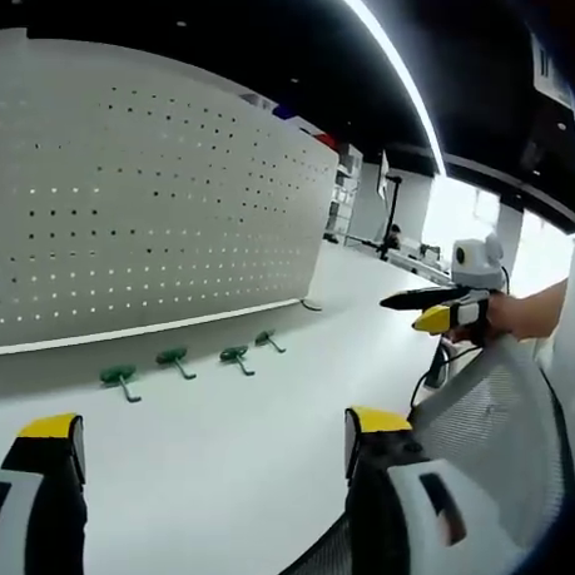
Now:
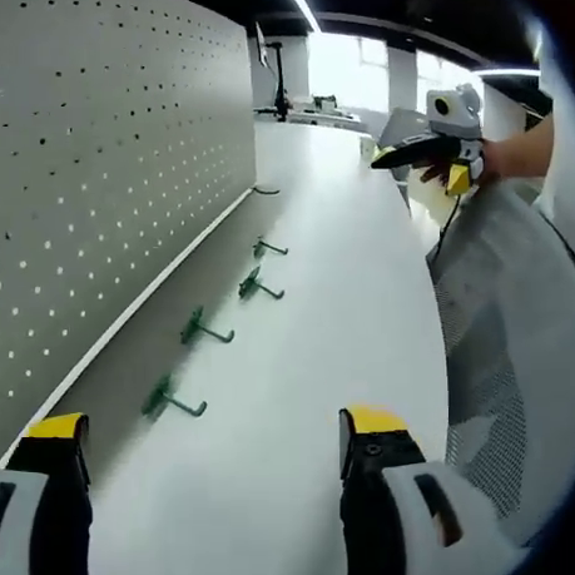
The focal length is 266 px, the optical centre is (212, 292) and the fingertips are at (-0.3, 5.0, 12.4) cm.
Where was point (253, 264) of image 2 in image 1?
[247, 345]
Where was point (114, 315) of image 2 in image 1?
[129, 324]
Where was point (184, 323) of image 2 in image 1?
[167, 350]
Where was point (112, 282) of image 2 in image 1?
[140, 302]
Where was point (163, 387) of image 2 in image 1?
[124, 374]
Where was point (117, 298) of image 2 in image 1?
[139, 314]
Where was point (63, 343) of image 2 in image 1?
[87, 315]
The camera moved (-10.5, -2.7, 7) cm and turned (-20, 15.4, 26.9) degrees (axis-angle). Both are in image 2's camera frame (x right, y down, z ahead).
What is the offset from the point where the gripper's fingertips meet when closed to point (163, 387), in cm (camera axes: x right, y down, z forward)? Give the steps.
Same point in image 1: (124, 374)
Lens distortion: small
With the camera's turn undone = (124, 374) rotated by (20, -15.4, -26.9) degrees = (77, 334)
Disparity in x = 77 − 163 = -86 px
Pixels from centre = 77 − 212 = -135 px
Depth = (focal length × move right − pixels from centre × move ahead) ÷ disparity = (266 × (-10.5) − (-135) × 7) ÷ (-86) = (-2793 − (-945)) ÷ (-86) = -1848 ÷ (-86) = 21.5 cm
Right of the camera ≈ -4.2 cm
Down from the camera ≈ 8.1 cm
Offset = (right, down, depth) − fingertips = (-4.2, 8.1, 21.5) − (-0.3, 5.0, 12.4) = (-3.9, 3.1, 9.1) cm
Would the fingertips close on that exact spot? no
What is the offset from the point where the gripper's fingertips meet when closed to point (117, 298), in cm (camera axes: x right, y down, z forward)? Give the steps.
Same point in image 1: (139, 314)
Lens distortion: small
With the camera's turn undone = (139, 314) rotated by (20, -15.4, -26.9) degrees = (53, 273)
Disparity in x = 53 − 117 = -64 px
Pixels from centre = 53 − 212 = -159 px
Depth = (focal length × move right − pixels from centre × move ahead) ÷ disparity = (266 × (-10.5) − (-159) × 7) ÷ (-64) = (-2793 − (-1113)) ÷ (-64) = -1680 ÷ (-64) = 26.2 cm
Right of the camera ≈ -9.8 cm
Down from the camera ≈ 0.7 cm
Offset = (right, down, depth) − fingertips = (-9.8, 0.7, 26.2) − (-0.3, 5.0, 12.4) = (-9.5, -4.3, 13.8) cm
Would the fingertips close on that exact spot? no
